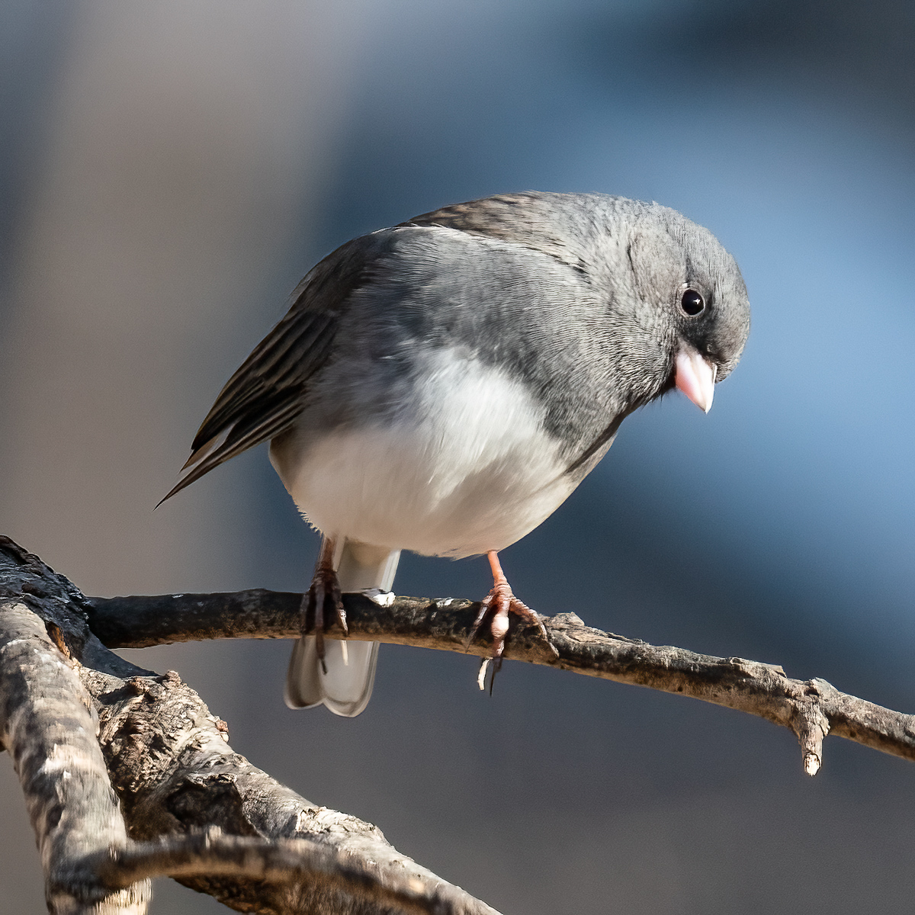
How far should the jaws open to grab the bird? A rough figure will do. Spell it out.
Three inches.
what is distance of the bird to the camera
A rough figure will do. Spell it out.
Eight inches.
